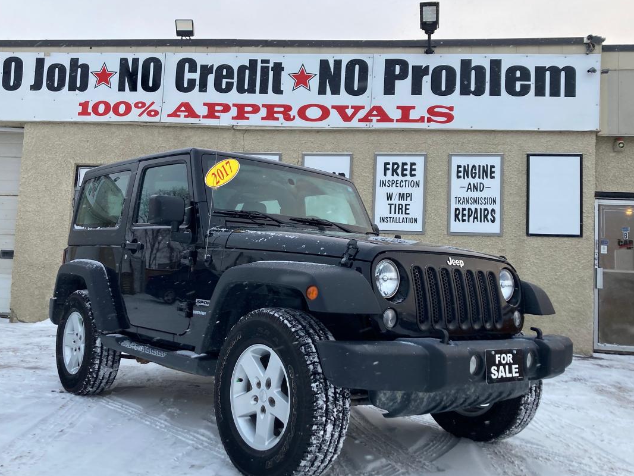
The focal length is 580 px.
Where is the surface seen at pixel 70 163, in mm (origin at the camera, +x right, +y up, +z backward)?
(-3891, 1169, -9102)

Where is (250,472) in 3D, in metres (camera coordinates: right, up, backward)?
(-0.33, -1.16, -2.87)

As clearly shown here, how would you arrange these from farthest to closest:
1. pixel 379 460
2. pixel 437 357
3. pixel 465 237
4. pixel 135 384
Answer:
pixel 465 237 → pixel 135 384 → pixel 379 460 → pixel 437 357

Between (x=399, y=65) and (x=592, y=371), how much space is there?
502cm

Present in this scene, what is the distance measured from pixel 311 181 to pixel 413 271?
1646 millimetres

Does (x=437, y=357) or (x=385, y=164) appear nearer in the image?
(x=437, y=357)

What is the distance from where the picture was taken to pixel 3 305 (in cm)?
951

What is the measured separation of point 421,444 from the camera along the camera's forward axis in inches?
150

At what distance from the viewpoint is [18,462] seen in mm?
3114

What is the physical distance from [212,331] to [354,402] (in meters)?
0.91

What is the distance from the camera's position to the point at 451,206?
8518 mm

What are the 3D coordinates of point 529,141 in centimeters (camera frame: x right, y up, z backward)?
(310, 141, -853)

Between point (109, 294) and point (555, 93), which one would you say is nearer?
point (109, 294)

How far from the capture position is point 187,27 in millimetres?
9207

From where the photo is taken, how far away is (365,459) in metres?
3.41

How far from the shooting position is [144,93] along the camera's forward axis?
357 inches

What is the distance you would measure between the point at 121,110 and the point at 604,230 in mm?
7565

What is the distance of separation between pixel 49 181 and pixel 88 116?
1.19 m

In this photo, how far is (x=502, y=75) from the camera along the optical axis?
341 inches

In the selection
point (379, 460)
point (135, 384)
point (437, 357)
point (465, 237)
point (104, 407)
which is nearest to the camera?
point (437, 357)

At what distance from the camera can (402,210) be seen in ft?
28.2

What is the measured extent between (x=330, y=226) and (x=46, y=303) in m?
6.50

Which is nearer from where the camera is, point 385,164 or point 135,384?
point 135,384
